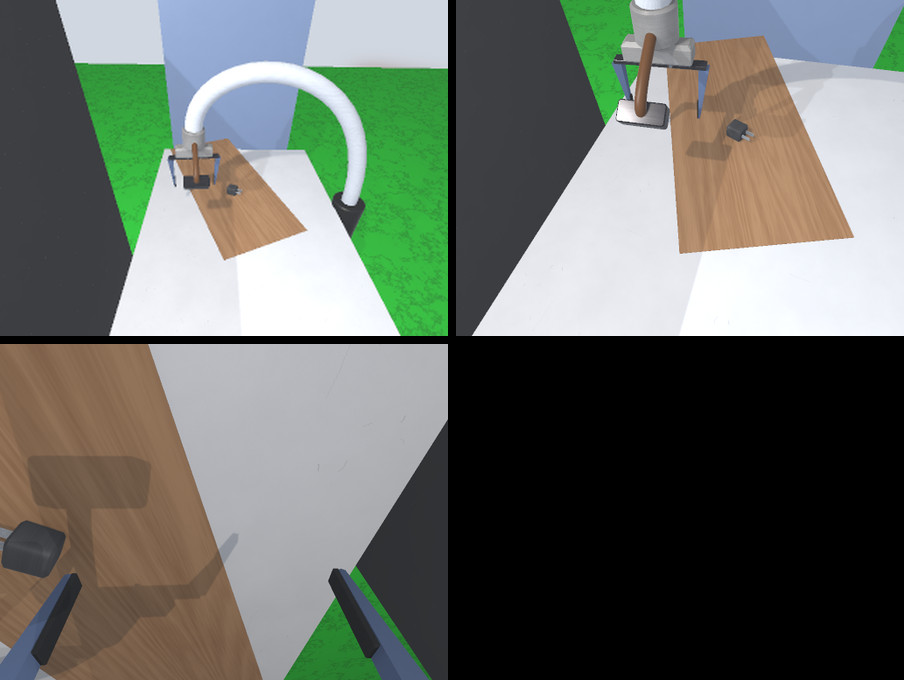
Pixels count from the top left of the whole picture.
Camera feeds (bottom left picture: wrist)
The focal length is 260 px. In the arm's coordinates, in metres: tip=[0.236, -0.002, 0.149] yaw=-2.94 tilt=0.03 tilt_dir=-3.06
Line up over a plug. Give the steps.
Plug: pixel (28, 548)
Spot straight below the gripper: (201, 483)
Error right in the image: about -0.110 m
Error up in the image: about -0.029 m
Image right, in the arm's axes = (cos(yaw), sin(yaw)) = (cos(-2.94), sin(-2.94)) = (-0.980, -0.200)
Image up, in the arm's axes = (-sin(yaw), cos(yaw)) = (0.200, -0.980)
Move = error right * image right + error up * image up = -0.110 * (-0.980, -0.200) + (-0.029) * (0.200, -0.980) = (0.102, 0.050) m
New position = tip + move = (0.236, -0.002) + (0.102, 0.050) = (0.338, 0.048) m
Distance to move = sqrt(0.102^2 + 0.050^2) = 0.114 m
Lined up already (within 0.02 m)? 0.114 >= 0.02, so no
